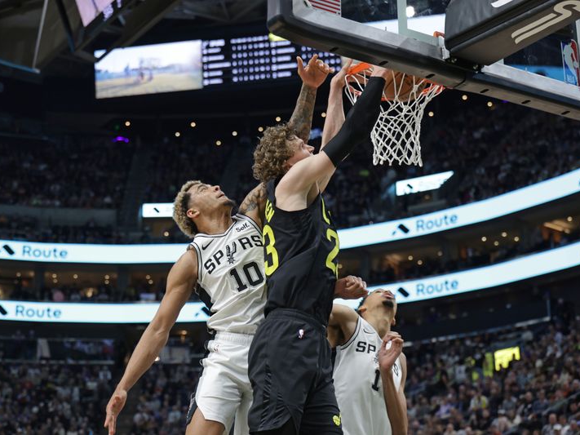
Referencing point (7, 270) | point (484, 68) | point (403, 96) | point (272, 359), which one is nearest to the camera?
point (272, 359)

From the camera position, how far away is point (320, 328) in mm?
3975

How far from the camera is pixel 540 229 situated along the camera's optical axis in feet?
91.0

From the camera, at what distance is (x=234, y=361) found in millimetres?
4359

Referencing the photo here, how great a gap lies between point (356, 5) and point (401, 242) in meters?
24.6

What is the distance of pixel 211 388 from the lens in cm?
431

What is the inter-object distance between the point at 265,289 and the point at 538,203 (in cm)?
2140

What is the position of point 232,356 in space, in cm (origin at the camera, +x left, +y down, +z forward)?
(29, 71, 437)

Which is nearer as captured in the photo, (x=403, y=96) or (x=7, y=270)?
(x=403, y=96)

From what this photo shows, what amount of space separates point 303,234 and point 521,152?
979 inches

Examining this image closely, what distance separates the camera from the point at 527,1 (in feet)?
13.7

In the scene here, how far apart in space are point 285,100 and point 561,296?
13680 millimetres

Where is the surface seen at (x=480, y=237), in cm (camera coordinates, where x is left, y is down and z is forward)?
(-654, 67, 2927)

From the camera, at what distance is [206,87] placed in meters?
32.0

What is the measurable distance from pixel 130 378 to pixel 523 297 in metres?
24.6

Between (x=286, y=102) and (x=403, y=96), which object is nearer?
(x=403, y=96)

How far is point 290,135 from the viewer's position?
4.33m

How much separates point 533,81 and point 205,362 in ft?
7.73

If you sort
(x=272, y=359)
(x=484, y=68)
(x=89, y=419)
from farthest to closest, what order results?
(x=89, y=419) → (x=484, y=68) → (x=272, y=359)

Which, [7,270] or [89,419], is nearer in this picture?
[89,419]

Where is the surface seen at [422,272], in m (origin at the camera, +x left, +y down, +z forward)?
(-4.27, 1.78, 27.42)

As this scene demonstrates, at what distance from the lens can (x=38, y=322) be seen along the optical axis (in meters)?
29.7

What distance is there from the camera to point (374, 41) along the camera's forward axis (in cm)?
420
